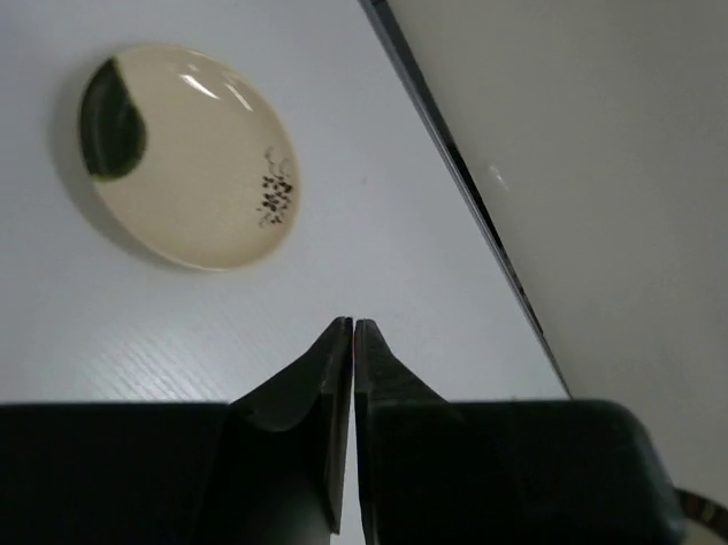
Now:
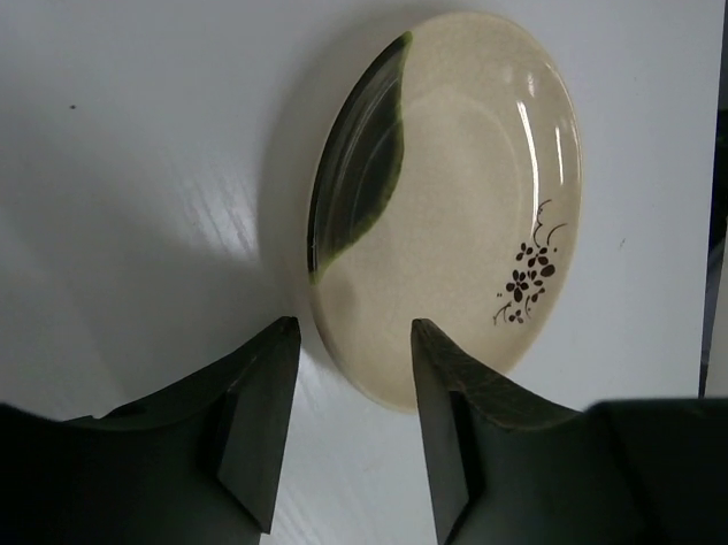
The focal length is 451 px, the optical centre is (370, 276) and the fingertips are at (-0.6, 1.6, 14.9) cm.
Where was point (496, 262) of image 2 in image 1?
[246, 188]
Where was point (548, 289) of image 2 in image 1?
[292, 199]
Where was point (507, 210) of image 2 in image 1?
[243, 157]
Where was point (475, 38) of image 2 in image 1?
[165, 55]
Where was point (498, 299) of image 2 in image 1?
[258, 212]
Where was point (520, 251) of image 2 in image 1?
[264, 181]
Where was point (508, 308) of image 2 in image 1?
[268, 216]
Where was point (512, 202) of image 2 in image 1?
[245, 152]
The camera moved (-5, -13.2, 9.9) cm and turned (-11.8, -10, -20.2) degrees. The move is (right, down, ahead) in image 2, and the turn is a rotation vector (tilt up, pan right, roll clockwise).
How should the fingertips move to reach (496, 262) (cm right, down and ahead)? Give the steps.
Match in image 1: (246, 188)
Lens distortion: small
Without the rotation = (246, 188) rotated by (11.8, 10, 20.2) degrees = (376, 65)
Parallax in y = 65 - 262 = -197 px
Pixels from centre = 65 - 276 = -211 px
Depth = (focal length * move down - pixels from centre * move ahead) / parallax = (451 * (-13.2) - (-211) * 9.9) / (-197) = (-5953.2 - (-2088.9)) / (-197) = -3864.3 / (-197) = 19.6 cm
Right of the camera = (x - centre x) * depth / focal length = (496 - 370) * 19.6 / 451 = 5.5 cm
Down from the camera = (y - centre y) * depth / focal length = (262 - 276) * 19.6 / 451 = -0.6 cm
Offset = (right, down, depth) - fingertips = (5.5, -0.6, 19.6) - (-0.6, 1.6, 14.9) = (6.1, -2.2, 4.7) cm
If I closed now, would that point be between the fingertips? no
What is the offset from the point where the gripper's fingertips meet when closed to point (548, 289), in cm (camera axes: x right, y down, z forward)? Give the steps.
Match in image 1: (292, 199)
Lens distortion: small
Without the rotation = (292, 199) rotated by (11.8, 10, 20.2) degrees = (418, 92)
Parallax in y = 92 - 289 = -197 px
Pixels from centre = 92 - 276 = -184 px
Depth = (focal length * move down - pixels from centre * move ahead) / parallax = (451 * (-13.2) - (-184) * 9.9) / (-197) = (-5953.2 - (-1821.6)) / (-197) = -4131.6 / (-197) = 21.0 cm
Right of the camera = (x - centre x) * depth / focal length = (548 - 370) * 21.0 / 451 = 8.3 cm
Down from the camera = (y - centre y) * depth / focal length = (289 - 276) * 21.0 / 451 = 0.6 cm
Offset = (right, down, depth) - fingertips = (8.3, 0.6, 21.0) - (-0.6, 1.6, 14.9) = (8.9, -1.0, 6.1) cm
If I closed now, would that point be between the fingertips? no
